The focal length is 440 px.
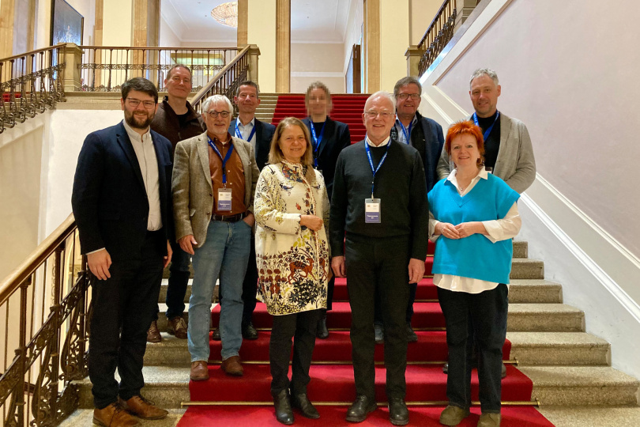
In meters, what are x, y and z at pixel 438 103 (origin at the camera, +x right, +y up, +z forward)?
(1.73, 1.60, 6.47)

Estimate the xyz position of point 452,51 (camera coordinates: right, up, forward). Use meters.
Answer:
(1.86, 2.27, 6.25)

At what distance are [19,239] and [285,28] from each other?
24.9 ft

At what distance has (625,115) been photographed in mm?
2900

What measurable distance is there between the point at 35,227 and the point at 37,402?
222 inches

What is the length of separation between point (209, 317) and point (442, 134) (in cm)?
187

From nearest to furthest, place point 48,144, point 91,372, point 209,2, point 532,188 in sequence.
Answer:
1. point 91,372
2. point 532,188
3. point 48,144
4. point 209,2

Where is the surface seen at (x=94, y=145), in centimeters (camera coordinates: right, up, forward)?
(-108, 32, 212)

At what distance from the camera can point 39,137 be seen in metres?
7.03

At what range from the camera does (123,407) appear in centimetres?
227

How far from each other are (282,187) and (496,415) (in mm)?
1546

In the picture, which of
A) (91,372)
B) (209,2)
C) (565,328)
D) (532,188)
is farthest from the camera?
(209,2)

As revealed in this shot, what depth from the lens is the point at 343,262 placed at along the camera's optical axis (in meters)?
2.31

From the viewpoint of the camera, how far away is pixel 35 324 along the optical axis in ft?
22.0

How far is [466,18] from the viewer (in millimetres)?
6223

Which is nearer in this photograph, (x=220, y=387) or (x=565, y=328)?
(x=220, y=387)

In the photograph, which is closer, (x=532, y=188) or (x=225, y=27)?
(x=532, y=188)

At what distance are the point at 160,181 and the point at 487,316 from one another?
1784 millimetres

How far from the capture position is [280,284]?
2180 millimetres

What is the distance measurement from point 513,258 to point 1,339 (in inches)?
281

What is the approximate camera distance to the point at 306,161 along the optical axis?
2.33 metres

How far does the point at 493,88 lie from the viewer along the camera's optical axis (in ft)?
8.57
